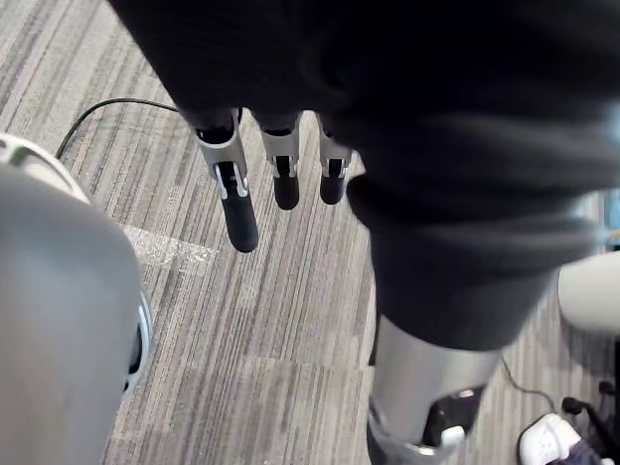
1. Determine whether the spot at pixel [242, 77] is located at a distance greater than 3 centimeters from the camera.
Yes.
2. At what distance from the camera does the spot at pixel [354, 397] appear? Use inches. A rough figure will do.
About 27 inches.
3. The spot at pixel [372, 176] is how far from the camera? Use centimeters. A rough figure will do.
About 6 centimeters.
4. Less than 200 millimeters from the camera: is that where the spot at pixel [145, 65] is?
No.
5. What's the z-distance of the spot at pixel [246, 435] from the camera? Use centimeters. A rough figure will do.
About 56 centimeters.
